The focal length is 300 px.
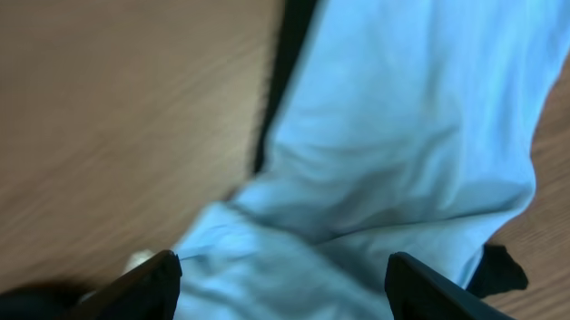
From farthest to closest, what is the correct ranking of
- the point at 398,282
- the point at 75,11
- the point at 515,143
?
the point at 75,11 → the point at 515,143 → the point at 398,282

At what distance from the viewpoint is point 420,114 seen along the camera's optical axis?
0.733 ft

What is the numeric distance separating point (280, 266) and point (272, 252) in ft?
0.041

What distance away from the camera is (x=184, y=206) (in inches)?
9.56

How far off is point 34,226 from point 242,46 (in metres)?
0.237

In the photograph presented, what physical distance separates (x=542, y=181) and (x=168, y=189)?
0.961 feet

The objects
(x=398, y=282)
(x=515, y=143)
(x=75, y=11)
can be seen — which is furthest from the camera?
(x=75, y=11)

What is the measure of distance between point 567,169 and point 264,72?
9.51 inches

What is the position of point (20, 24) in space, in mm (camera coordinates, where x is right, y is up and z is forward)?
(-218, 112, 239)

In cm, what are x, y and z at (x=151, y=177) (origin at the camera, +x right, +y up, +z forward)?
(-11.1, -1.4, 24.3)

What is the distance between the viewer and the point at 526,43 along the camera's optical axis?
0.688 feet

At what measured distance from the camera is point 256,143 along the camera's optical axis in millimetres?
236

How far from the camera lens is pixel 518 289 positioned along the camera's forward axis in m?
0.229

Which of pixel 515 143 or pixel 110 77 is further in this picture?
pixel 110 77

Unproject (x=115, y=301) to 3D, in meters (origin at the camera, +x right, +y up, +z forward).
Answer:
(-0.036, -0.030, 0.061)

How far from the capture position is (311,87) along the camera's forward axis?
0.754 feet

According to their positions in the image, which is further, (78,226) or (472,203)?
(78,226)

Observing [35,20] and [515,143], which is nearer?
[515,143]

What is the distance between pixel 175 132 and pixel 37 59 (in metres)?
0.132

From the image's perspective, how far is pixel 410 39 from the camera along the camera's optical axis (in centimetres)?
22.1

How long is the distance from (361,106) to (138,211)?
0.663 ft

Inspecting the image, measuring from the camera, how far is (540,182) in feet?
0.733

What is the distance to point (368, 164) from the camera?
0.230 m
